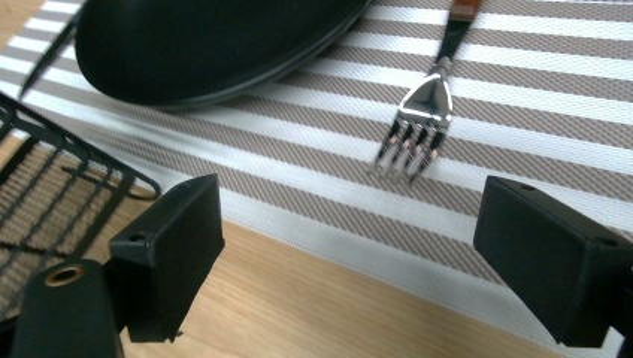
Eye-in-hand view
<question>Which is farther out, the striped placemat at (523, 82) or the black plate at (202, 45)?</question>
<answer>The black plate</answer>
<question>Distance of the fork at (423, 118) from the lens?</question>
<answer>Approximately 15.2 cm</answer>
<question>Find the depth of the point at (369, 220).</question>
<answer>Approximately 13.9 cm</answer>
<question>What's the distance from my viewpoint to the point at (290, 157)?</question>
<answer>Approximately 16.3 cm</answer>
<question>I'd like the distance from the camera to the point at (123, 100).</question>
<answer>Approximately 17.1 cm</answer>
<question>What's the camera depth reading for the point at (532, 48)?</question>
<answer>Approximately 15.4 cm</answer>
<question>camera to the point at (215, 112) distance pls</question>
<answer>Approximately 18.9 cm</answer>
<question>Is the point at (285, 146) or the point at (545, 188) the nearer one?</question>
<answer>The point at (545, 188)</answer>
